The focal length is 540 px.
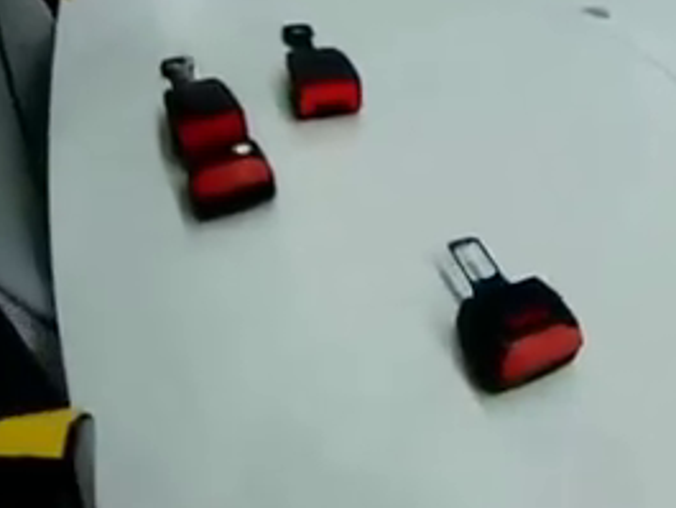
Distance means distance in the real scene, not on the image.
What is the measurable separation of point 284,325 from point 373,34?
0.330 m

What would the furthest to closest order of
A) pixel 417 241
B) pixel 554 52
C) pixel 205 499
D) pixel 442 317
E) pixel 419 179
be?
pixel 554 52 → pixel 419 179 → pixel 417 241 → pixel 442 317 → pixel 205 499

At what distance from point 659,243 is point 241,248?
0.265 meters

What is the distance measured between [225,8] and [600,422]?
51.3cm

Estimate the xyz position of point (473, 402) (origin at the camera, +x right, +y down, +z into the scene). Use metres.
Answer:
(0.063, 0.071, 0.244)

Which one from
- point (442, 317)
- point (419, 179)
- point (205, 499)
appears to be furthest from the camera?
point (419, 179)

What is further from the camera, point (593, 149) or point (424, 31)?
point (424, 31)

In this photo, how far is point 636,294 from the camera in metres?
0.284

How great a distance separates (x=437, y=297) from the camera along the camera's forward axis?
28.4cm

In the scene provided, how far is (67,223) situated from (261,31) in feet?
0.904

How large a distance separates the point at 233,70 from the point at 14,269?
10.02 inches

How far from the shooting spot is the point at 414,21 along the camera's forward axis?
0.509 metres

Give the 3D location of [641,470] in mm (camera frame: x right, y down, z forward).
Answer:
(141, 109, 214)

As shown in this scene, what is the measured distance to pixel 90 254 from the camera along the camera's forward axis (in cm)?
29.8

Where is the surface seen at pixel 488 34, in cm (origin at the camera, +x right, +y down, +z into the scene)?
(15.1, -22.0, 49.8)

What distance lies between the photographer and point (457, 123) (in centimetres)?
38.9

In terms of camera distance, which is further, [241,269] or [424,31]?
[424,31]

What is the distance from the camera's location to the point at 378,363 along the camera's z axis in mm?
258

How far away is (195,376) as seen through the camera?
0.822 ft

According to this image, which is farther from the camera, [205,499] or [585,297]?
[585,297]

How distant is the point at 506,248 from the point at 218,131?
0.632ft

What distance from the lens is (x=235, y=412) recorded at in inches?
9.42

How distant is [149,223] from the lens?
1.035 ft
